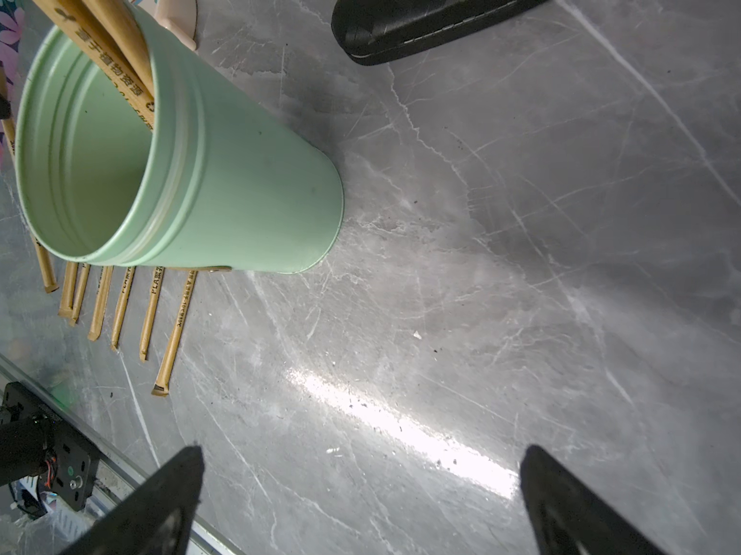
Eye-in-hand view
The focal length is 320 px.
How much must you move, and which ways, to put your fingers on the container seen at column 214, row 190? left: 6.2 cm, up: 5.7 cm and forward: 8.1 cm
